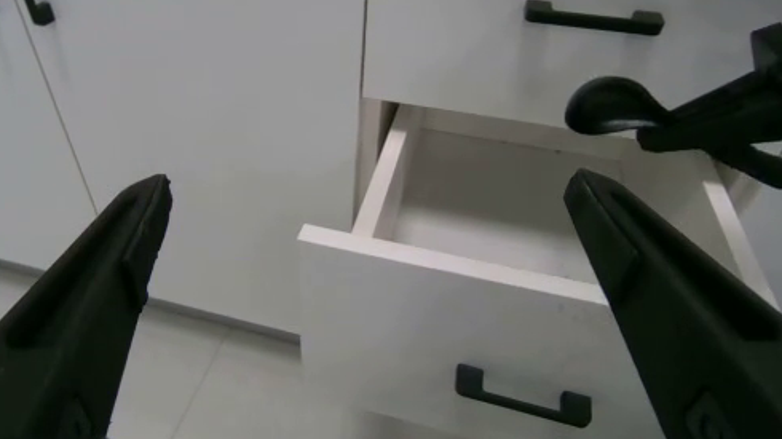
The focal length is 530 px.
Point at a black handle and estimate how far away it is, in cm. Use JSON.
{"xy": [592, 19], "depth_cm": 40.7}
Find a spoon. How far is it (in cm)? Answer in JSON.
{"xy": [612, 104], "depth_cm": 29.8}
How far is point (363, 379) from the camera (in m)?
0.465
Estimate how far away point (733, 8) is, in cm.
39.9
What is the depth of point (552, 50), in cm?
45.1
